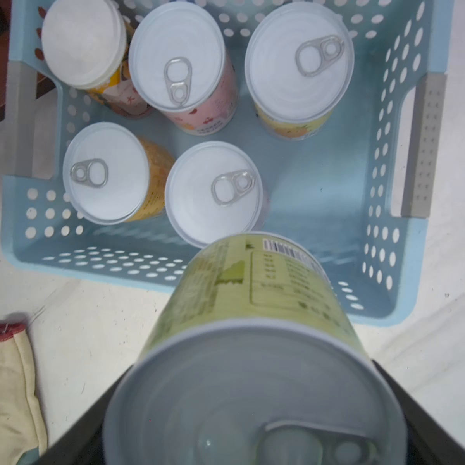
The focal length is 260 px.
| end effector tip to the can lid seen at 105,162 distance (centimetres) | 19.2 |
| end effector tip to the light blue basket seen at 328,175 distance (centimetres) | 18.9 |
